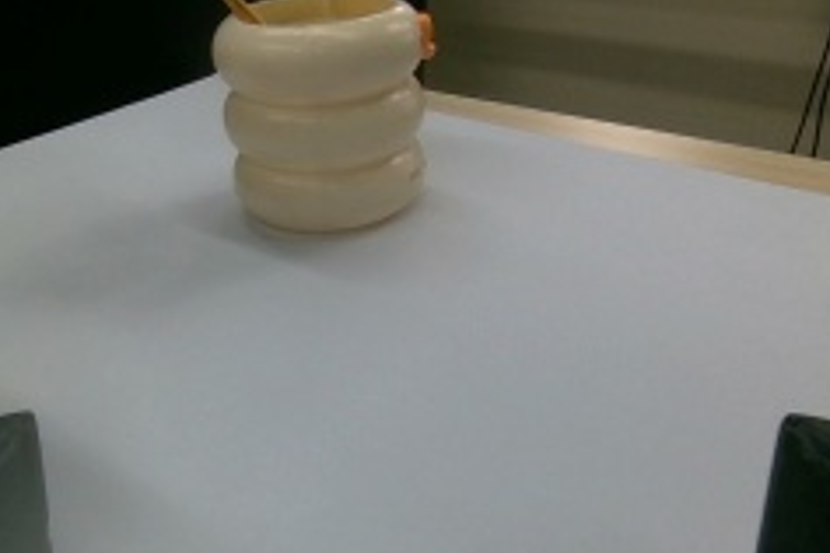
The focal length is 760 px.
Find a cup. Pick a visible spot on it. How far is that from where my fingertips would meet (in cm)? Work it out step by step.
Where the fingertips would meet: pixel (395, 434), depth ~ 11.2 cm
Cup: pixel (323, 106), depth ~ 34.8 cm
Forward = object depth - fingertip depth = 34.8 - 11.2 = 23.6 cm
Right of the fingertips ~ -1.4 cm
Down from the fingertips ~ -13.6 cm
Distance = sqrt(forward**2 + right**2 + down**2) = sqrt(23.6**2 + (-1.4)**2 + (-13.6)**2) = 27.3 cm
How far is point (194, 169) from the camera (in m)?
0.479
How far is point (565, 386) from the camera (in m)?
0.274
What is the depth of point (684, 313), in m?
0.304
